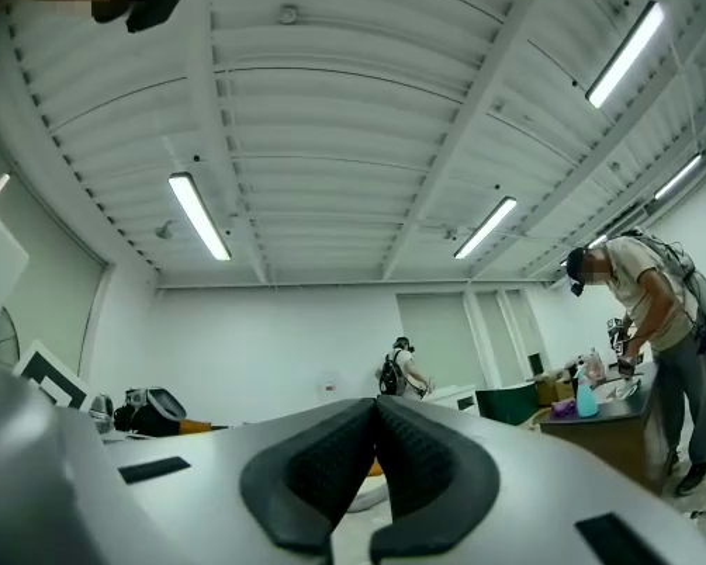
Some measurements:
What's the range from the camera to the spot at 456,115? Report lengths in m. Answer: Maybe 1.361 m.
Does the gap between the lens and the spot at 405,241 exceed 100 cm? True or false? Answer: True.
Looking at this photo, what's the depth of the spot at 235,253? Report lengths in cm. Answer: Approximately 277.0 cm.
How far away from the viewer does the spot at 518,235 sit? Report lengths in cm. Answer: Looks like 254.4 cm.
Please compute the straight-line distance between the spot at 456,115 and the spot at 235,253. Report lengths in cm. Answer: Estimated: 298.0 cm.
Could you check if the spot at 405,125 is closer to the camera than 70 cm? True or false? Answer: False.
